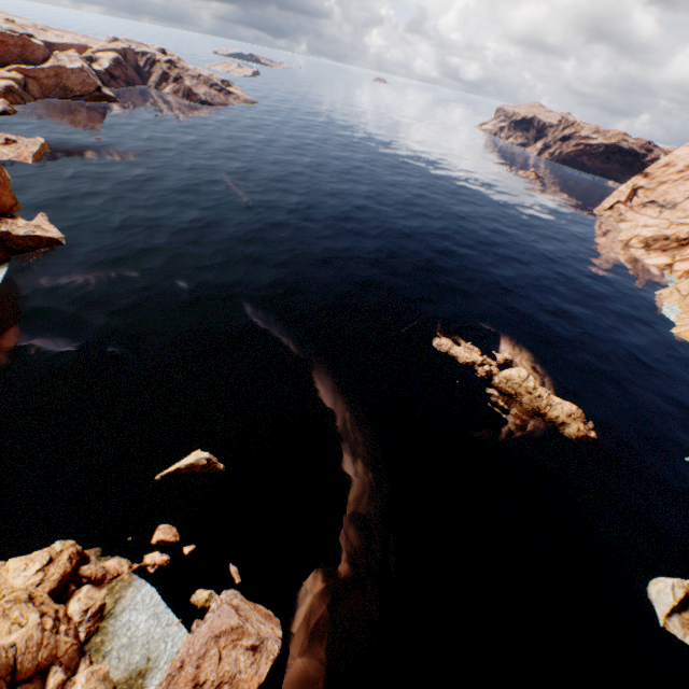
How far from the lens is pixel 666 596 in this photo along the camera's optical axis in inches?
896

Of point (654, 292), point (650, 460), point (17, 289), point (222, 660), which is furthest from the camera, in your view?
point (654, 292)

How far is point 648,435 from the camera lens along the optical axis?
34.6 meters

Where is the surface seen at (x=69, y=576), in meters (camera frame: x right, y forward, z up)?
(-14.13, 17.70, -11.92)

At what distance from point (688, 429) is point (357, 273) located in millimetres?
41093

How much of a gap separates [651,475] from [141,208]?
7026cm

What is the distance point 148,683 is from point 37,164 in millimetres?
75316

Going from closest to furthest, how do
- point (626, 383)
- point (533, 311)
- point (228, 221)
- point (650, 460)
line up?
point (650, 460) → point (626, 383) → point (533, 311) → point (228, 221)

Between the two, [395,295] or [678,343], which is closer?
[395,295]

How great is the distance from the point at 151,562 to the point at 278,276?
3300 centimetres

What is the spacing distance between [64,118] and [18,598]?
101 metres

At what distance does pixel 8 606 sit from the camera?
1520 cm

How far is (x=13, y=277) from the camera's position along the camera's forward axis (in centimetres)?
3616

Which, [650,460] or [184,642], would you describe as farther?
[650,460]

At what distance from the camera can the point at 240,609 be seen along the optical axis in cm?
1762

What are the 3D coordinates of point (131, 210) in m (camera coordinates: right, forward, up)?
(-31.71, 51.38, 19.99)

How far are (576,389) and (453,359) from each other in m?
13.9

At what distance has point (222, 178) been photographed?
2653 inches

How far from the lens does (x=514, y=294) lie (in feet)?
171

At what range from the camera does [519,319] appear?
154 feet

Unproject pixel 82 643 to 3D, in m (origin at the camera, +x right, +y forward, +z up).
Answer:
(-12.53, 16.47, -14.28)

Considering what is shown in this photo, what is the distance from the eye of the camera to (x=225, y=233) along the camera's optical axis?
51.1 metres

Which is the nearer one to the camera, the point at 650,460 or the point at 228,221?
the point at 650,460
